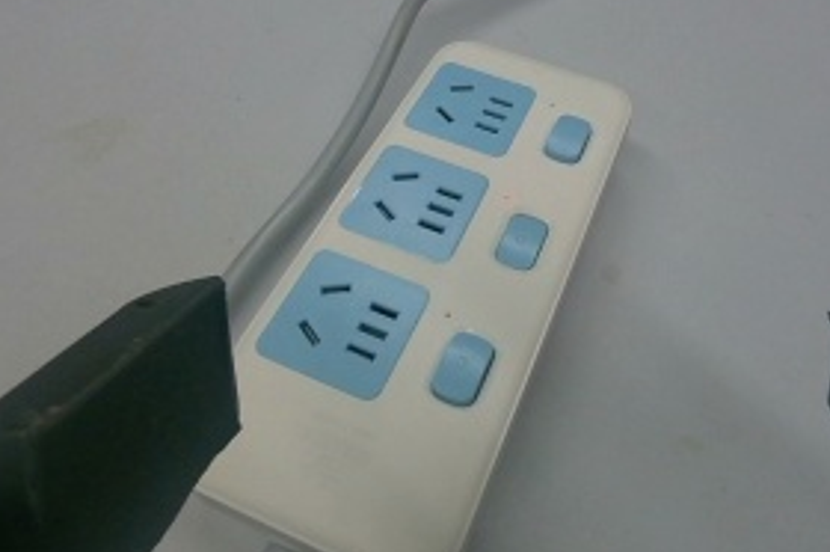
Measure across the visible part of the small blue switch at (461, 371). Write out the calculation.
Actual span ≈ 1.8 cm
Opposite edges: (449, 400), (477, 335)
Apparent span = √((477 - 449)² + (400 - 335)²) = 71 px
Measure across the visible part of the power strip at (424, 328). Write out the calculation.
Actual span ≈ 7.0 cm
Opposite edges: (282, 274), (531, 370)
Apparent span = √((531 - 282)² + (370 - 274)²) = 267 px
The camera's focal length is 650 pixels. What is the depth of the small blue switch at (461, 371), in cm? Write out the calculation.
Distance = focal length × actual span / apparent span = 650 × 1.8 / 71 = 16.5 cm
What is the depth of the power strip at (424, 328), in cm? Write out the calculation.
Distance = focal length × actual span / apparent span = 650 × 7.0 / 267 = 17.0 cm
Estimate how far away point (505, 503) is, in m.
0.170
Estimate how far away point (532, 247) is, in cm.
17.9
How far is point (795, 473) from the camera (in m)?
0.178
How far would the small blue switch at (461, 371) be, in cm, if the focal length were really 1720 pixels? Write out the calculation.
Distance = focal length × actual span / apparent span = 1720 × 1.8 / 71 = 43.6 cm
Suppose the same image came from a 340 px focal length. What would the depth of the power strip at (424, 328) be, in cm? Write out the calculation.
Distance = focal length × actual span / apparent span = 340 × 7.0 / 267 = 8.9 cm
